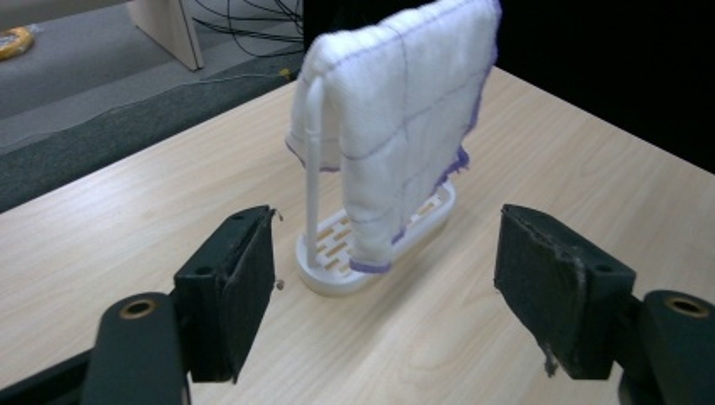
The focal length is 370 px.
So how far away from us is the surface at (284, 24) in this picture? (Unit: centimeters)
188.1 cm or so.
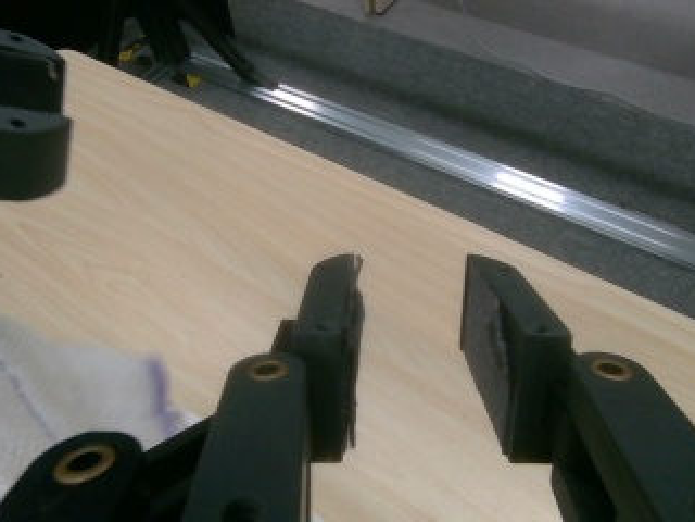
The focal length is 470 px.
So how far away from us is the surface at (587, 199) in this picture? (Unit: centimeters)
109.7 cm or so.
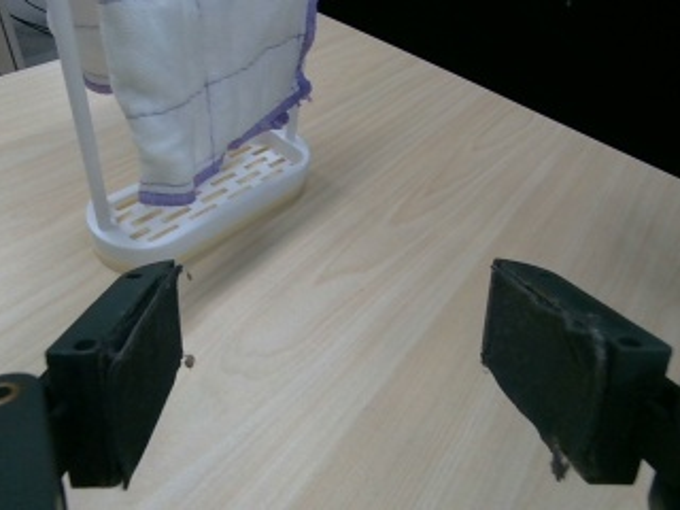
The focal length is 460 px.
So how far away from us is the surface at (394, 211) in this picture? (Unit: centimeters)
35.5 cm or so.
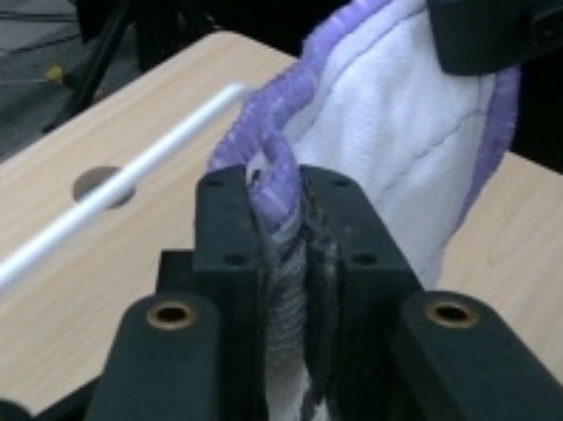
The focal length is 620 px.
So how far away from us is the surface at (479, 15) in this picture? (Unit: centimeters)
12.9 cm or so.
